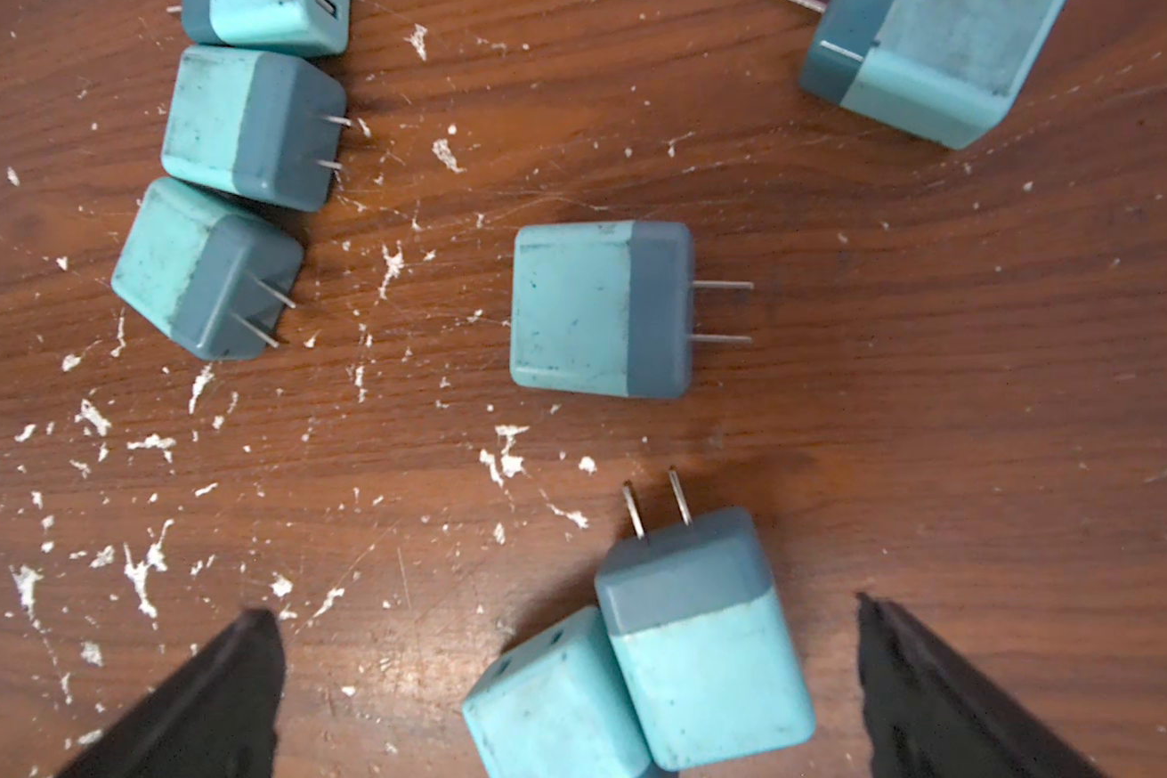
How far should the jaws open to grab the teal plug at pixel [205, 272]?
5.3 cm, roughly.
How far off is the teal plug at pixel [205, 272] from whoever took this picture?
That's 18.5 cm.
